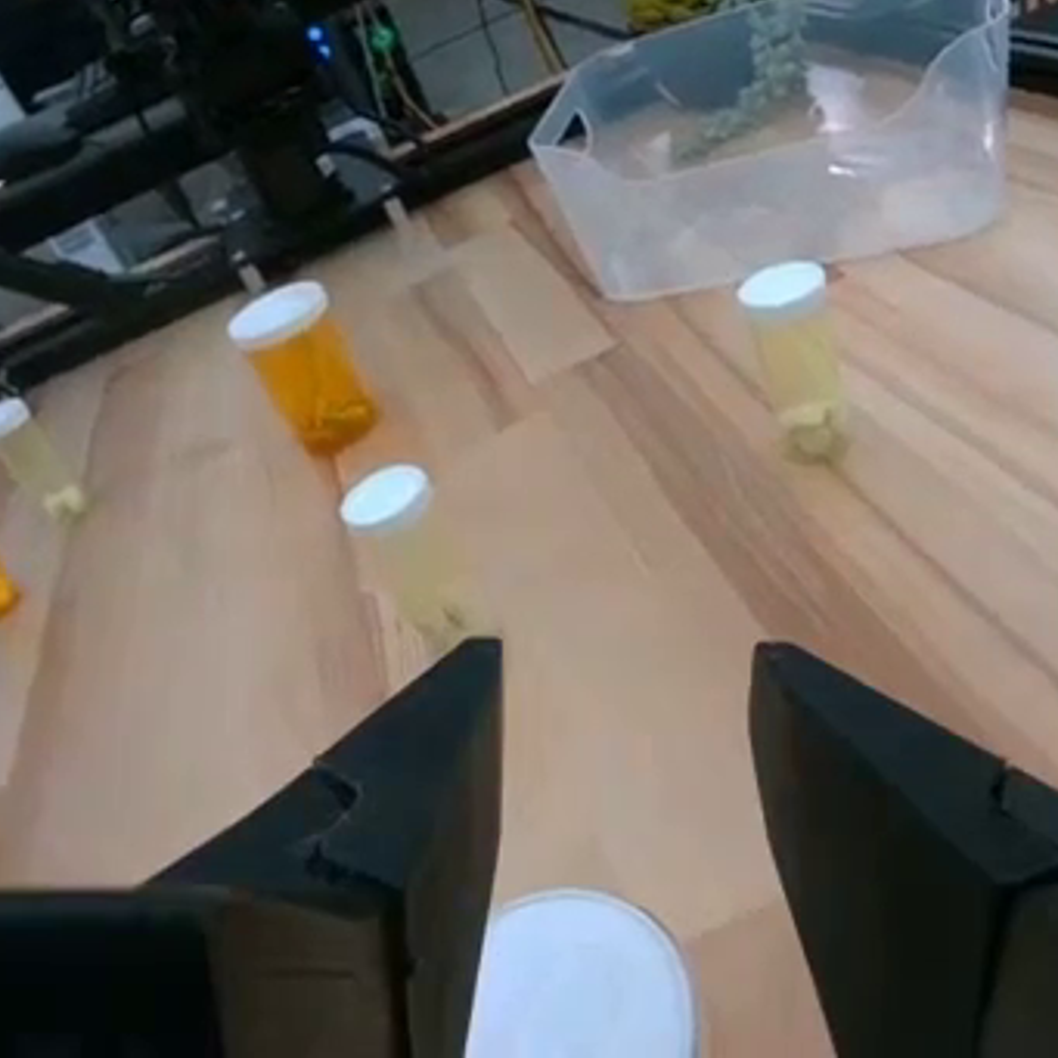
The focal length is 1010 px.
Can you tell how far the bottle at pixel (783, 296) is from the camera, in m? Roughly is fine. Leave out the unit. 0.30
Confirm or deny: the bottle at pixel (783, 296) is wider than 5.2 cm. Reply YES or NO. NO
